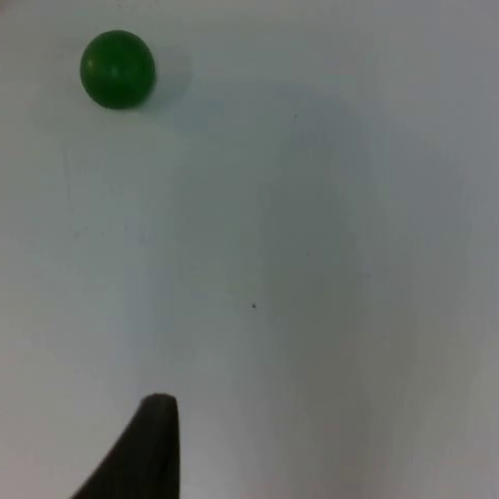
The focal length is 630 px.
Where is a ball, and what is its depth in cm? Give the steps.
Position in the image: (119, 70)
Endpoints: (117, 30), (117, 109)
Apparent size = 109 − 30 = 79 px
Real size ≈ 4.2 cm
Depth = focal length × real size / apparent size = 630 × 4.2 / 79 = 33.5 cm
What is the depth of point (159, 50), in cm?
39.3
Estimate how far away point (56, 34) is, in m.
0.399
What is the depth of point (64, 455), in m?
0.335
